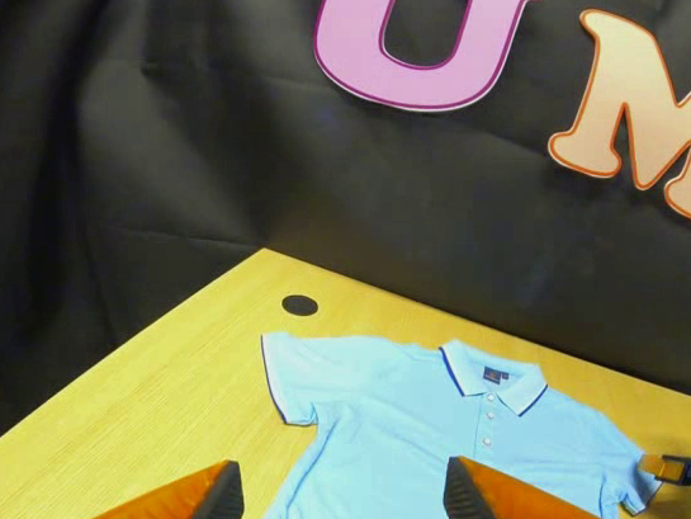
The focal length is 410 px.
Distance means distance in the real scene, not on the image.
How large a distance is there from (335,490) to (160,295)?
0.58m

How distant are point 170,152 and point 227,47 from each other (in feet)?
0.74

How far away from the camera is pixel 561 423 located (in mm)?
419

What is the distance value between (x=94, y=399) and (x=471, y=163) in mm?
571

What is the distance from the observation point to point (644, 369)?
540mm

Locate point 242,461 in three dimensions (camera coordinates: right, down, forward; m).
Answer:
(-0.095, 0.205, 0.317)

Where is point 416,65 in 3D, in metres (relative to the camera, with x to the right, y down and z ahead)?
(0.096, -0.310, 0.502)

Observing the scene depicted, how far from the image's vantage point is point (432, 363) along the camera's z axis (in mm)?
502

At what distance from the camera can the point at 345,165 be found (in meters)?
0.60

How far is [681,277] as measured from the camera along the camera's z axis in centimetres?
47.3

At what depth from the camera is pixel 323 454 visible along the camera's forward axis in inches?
13.38

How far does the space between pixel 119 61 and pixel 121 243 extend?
1.300 ft

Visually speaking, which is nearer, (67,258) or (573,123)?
(573,123)

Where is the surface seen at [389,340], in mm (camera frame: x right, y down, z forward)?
(60, 124, 534)

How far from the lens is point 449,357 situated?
0.51 m

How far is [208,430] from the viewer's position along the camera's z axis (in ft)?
1.12

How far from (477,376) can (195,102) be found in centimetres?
64.7

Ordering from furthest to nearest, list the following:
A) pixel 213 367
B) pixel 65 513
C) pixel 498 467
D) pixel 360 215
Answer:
pixel 360 215, pixel 213 367, pixel 498 467, pixel 65 513

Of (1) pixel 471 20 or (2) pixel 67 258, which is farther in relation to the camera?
(2) pixel 67 258

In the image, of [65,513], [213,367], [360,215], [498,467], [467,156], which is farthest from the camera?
[360,215]

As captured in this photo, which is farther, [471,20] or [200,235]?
[200,235]

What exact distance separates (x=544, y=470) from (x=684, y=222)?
44.4 cm

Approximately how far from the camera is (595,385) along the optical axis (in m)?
0.51
